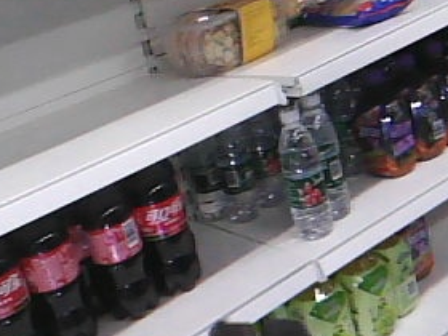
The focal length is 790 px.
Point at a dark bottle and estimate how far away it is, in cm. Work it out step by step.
Location: (162, 218)
Opposite edges: (141, 234), (188, 222)
Size in pixels = sqrt((188 - 141)^2 + (234 - 222)^2) = 49 px
True size: about 7.3 cm
Distance = focal length * true size / size in pixels = 790 * 7.3 / 49 = 117.7 cm
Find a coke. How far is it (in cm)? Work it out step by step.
Location: (61, 314)
Opposite edges: (29, 290), (79, 278)
Size in pixels = sqrt((79 - 29)^2 + (290 - 278)^2) = 51 px
True size: about 6.9 cm
Distance = focal length * true size / size in pixels = 790 * 6.9 / 51 = 106.9 cm
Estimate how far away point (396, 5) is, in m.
1.30
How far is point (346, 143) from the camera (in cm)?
149.6
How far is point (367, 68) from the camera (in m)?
1.46
